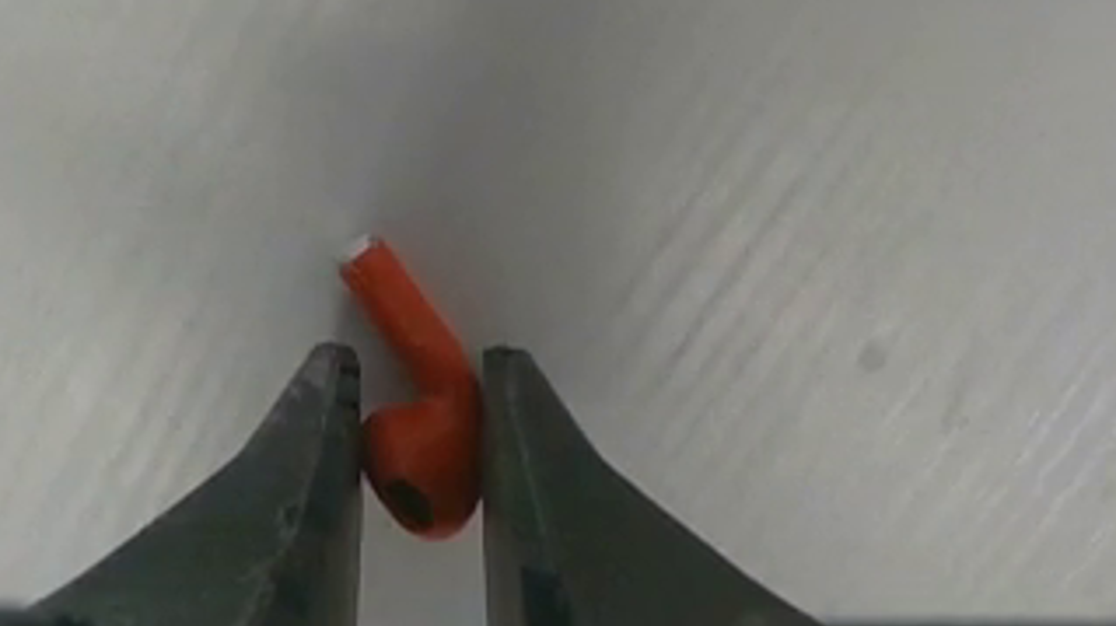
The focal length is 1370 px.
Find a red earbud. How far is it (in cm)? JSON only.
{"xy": [432, 424], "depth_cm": 14.4}
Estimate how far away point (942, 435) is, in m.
0.154
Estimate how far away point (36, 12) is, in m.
0.145
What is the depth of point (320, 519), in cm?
9.8
